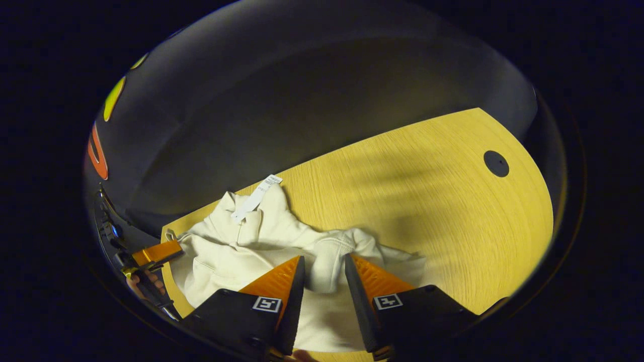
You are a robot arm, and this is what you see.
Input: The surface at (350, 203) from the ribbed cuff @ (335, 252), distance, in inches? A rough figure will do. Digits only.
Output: 5
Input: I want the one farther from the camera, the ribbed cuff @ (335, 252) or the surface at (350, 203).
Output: surface at (350, 203)
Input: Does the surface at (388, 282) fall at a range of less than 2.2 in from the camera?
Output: nope
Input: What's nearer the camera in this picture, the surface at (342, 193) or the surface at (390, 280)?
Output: surface at (390, 280)
